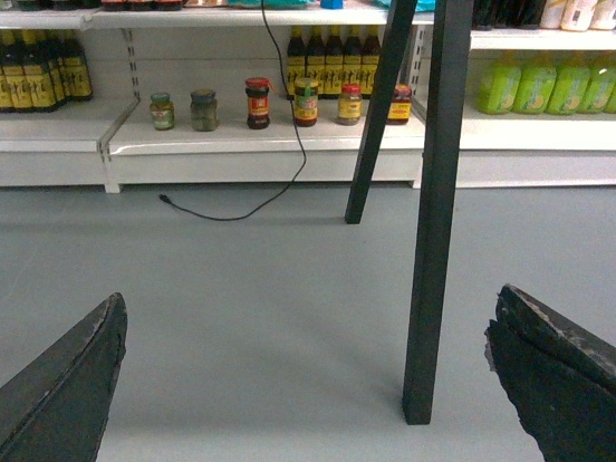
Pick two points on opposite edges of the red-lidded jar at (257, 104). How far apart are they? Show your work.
Physical size ~ 14.4 cm
Endpoints: (257, 77), (257, 128)
Size in the image = 128 - 77 = 51 px
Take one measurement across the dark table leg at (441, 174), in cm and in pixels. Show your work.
Physical size ~ 4.4 cm
Endpoints: (423, 173), (455, 176)
Size in the image = sqrt((455 - 423)**2 + (176 - 173)**2) = 32 px
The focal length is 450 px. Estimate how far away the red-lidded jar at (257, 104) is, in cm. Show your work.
Depth = focal length * physical size / size in the image = 450 * 14.4 / 51 = 127.1 cm
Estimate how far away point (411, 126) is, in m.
1.324
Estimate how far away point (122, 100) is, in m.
1.513
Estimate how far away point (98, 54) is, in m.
1.488
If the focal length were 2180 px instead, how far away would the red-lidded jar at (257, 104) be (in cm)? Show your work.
Depth = focal length * physical size / size in the image = 2180 * 14.4 / 51 = 615.5 cm
